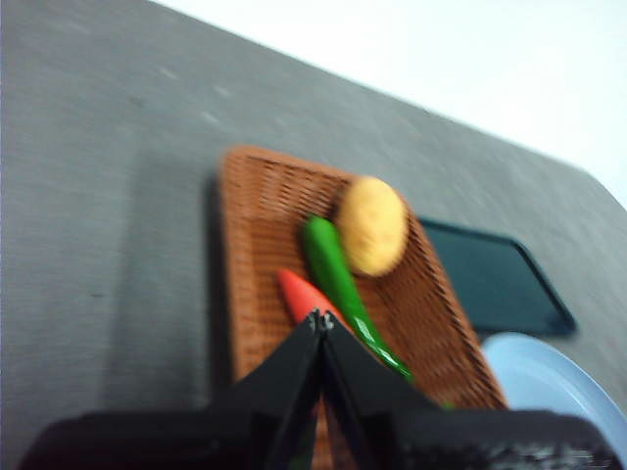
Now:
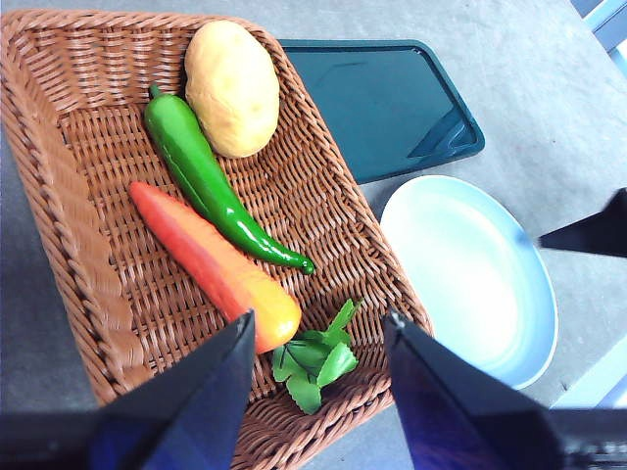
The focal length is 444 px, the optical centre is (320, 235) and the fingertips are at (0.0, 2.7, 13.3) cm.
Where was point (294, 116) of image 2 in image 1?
[416, 255]
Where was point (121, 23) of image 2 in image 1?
[302, 166]
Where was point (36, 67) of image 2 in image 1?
[236, 180]
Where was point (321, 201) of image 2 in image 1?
[430, 323]
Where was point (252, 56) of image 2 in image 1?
[391, 202]
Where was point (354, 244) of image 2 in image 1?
[456, 363]
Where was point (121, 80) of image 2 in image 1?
[288, 204]
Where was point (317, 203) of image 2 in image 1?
[426, 325]
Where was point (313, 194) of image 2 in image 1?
[423, 317]
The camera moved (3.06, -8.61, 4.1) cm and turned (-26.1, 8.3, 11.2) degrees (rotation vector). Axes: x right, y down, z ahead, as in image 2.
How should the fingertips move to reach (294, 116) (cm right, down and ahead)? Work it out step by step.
Same point in image 1: (416, 255)
Lens distortion: small
Corrected for the turn = (416, 255) rotated by (26.1, -8.3, -11.2) degrees = (337, 30)
Shift in y = 30 - 116 = -86 px
Pixels from centre = 30 - 235 = -205 px
Depth = (focal length * move down - pixels from centre * move ahead) / shift = (444 * (-8.61) - (-205) * 4.1) / (-86) = (-3822.84 - (-840.5)) / (-86) = -2982.34 / (-86) = 34.7 cm
Right of the camera = (x - centre x) * depth / focal length = (294 - 320) * 34.7 / 444 = -2.0 cm
Down from the camera = (y - centre y) * depth / focal length = (116 - 235) * 34.7 / 444 = -9.3 cm
Offset = (right, down, depth) - fingertips = (-2.0, -9.3, 34.7) - (0.0, 2.7, 13.3) = (-2.0, -12.0, 21.4) cm
Between the fingers? no
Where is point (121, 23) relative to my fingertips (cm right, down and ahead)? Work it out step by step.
Same point in image 1: (302, 166)
Lens distortion: small
Corrected for the turn = (302, 166) rotated by (26.1, -8.3, -11.2) degrees = (186, -65)
Shift in y = -65 - 23 = -88 px
Pixels from centre = -65 - 235 = -300 px
Depth = (focal length * move down - pixels from centre * move ahead) / shift = (444 * (-8.61) - (-300) * 4.1) / (-88) = (-3822.84 - (-1230)) / (-88) = -2592.84 / (-88) = 29.5 cm
Right of the camera ≈ -13.1 cm
Down from the camera ≈ -13.9 cm
Offset = (right, down, depth) - fingertips = (-13.1, -13.9, 29.5) - (0.0, 2.7, 13.3) = (-13.1, -16.6, 16.2) cm
Between the fingers? no
